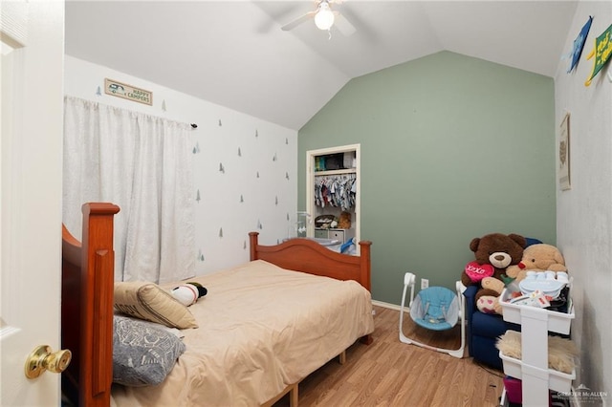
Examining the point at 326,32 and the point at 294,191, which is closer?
the point at 326,32

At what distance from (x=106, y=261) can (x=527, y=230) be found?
3.09m

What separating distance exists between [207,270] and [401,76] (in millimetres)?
3031

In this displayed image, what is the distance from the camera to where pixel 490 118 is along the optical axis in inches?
107

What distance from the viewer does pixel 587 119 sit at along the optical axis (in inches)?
55.1

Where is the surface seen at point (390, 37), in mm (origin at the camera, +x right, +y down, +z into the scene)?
(815, -1598, 2699)

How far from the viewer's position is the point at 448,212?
2924 mm

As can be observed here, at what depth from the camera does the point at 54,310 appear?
1.98 feet

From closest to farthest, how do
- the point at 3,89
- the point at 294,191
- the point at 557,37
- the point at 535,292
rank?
the point at 3,89 → the point at 535,292 → the point at 557,37 → the point at 294,191

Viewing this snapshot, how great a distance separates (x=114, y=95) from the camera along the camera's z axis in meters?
2.24

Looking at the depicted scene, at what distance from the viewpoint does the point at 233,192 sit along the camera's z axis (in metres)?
3.20

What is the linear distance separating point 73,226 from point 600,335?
3051 mm

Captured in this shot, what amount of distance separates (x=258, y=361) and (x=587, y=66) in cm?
223

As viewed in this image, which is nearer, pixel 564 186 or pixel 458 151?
pixel 564 186

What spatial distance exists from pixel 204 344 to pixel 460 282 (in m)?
2.09

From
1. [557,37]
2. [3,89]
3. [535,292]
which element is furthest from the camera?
[557,37]

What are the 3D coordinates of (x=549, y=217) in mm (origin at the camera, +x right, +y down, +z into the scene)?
(2117, 121, 2438)

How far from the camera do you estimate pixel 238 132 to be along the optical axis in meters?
3.26

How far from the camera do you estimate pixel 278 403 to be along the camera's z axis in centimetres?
175

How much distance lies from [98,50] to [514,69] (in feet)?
11.5

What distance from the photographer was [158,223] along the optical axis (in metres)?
2.48

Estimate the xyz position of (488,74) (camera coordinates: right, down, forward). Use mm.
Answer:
(1767, -1257, 2719)
